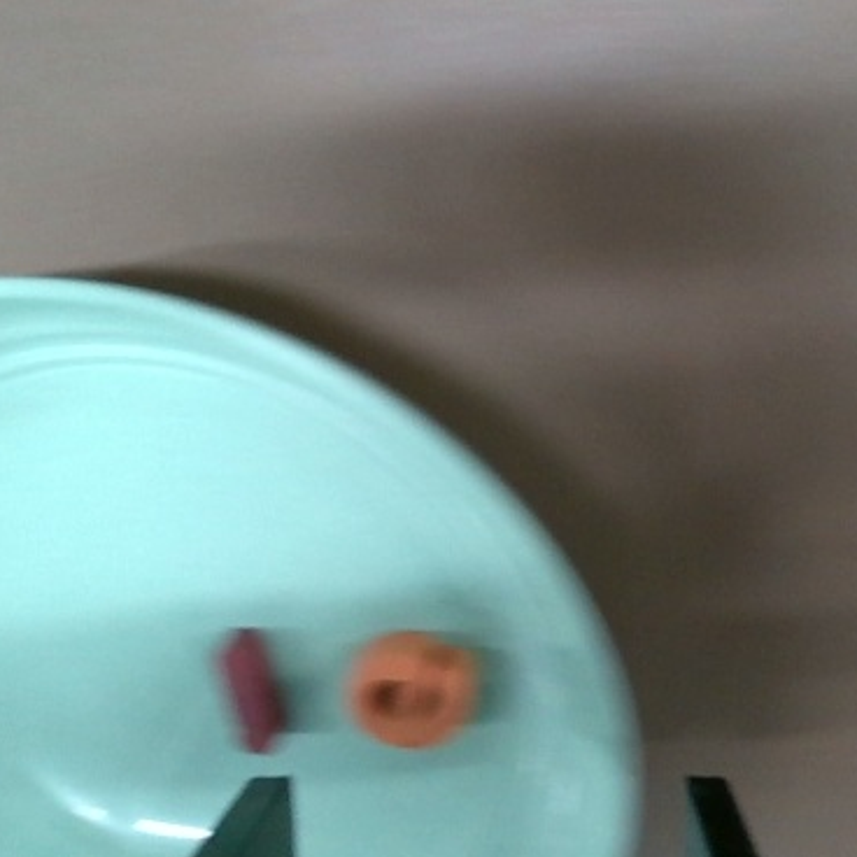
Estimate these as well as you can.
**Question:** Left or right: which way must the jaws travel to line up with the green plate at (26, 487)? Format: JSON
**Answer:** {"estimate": "left"}

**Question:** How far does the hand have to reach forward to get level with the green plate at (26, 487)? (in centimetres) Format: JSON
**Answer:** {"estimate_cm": 1.5}

